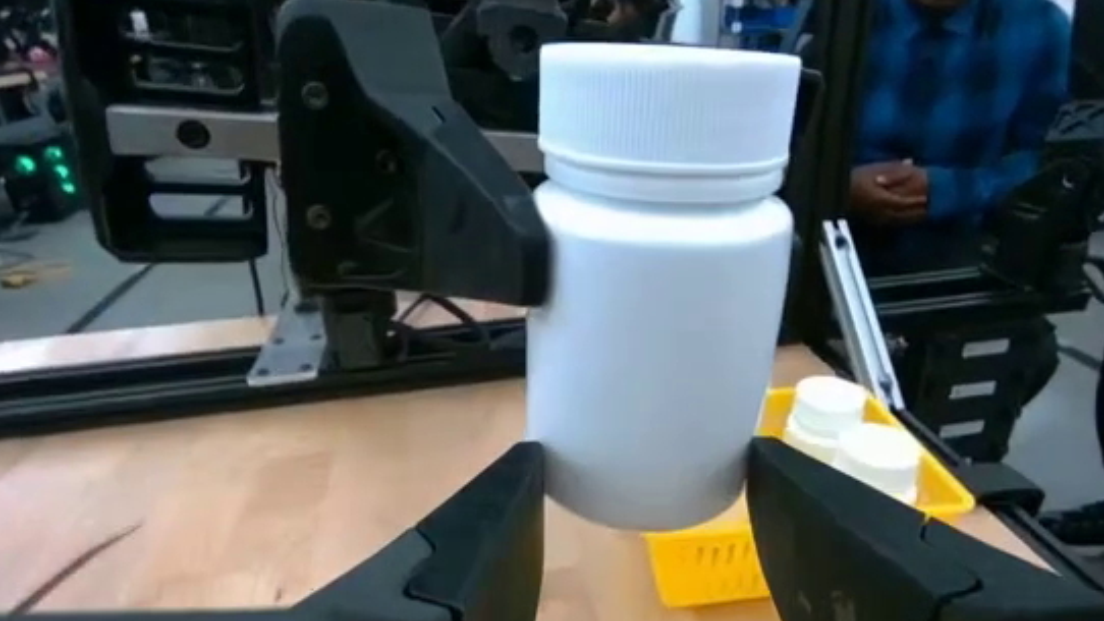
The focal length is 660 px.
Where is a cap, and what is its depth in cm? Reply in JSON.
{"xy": [667, 110], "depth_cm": 8.2}
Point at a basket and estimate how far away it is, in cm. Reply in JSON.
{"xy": [703, 554], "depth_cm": 29.3}
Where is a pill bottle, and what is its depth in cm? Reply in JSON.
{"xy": [880, 450], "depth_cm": 30.9}
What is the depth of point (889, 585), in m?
0.065
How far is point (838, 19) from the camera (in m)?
0.460
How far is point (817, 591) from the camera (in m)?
0.081
